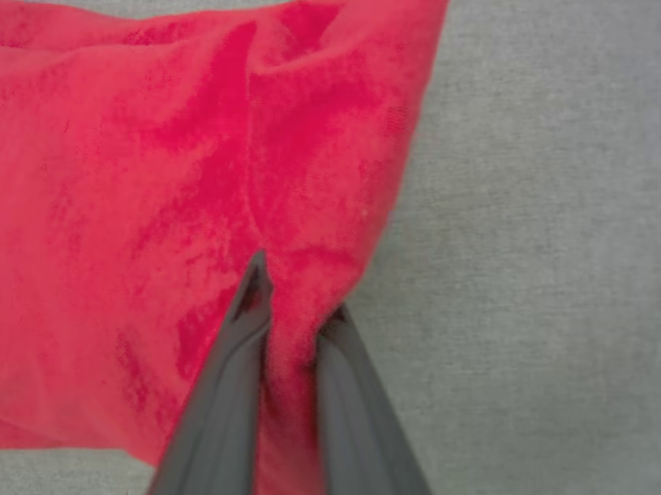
Point to the garment, then give the depth in millimeters. Don't guess: give "none" if it isn't shown.
(89, 219), 130 mm

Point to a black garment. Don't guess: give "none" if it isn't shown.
none

What is the depth value of the surface at (558, 360)? Roughly is fine.
The surface at (558, 360) sits about 158 mm away.

